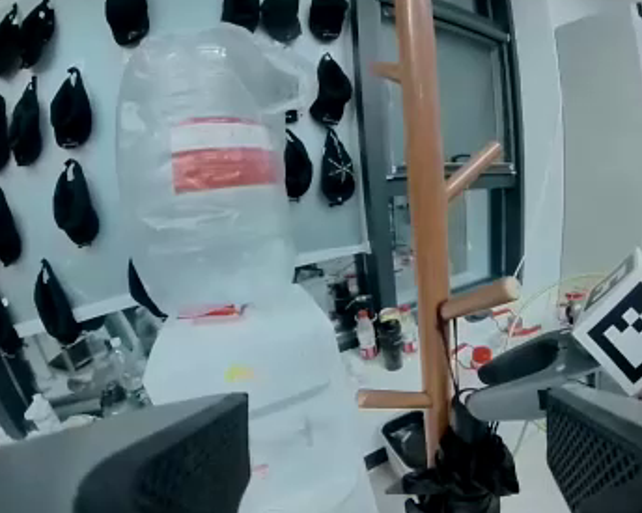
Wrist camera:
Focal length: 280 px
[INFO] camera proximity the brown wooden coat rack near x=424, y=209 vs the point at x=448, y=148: brown wooden coat rack near x=424, y=209
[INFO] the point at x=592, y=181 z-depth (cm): 83.7
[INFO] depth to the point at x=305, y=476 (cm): 47.9
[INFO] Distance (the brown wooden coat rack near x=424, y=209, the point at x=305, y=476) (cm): 54.7
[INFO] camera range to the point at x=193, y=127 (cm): 37.2
